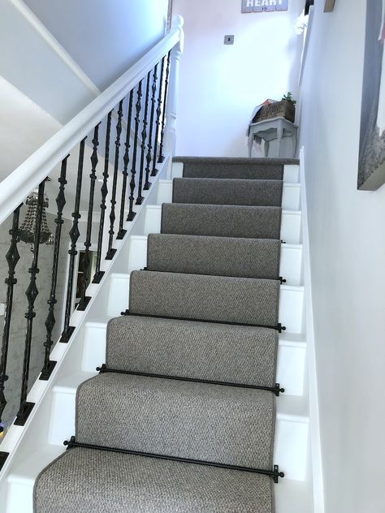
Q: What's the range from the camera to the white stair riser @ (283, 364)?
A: roughly 2.34 metres
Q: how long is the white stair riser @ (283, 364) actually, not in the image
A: roughly 0.85 metres
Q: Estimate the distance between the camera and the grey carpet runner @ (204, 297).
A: roughly 2.62 metres
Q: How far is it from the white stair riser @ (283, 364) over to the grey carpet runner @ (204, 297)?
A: roughly 0.47 metres
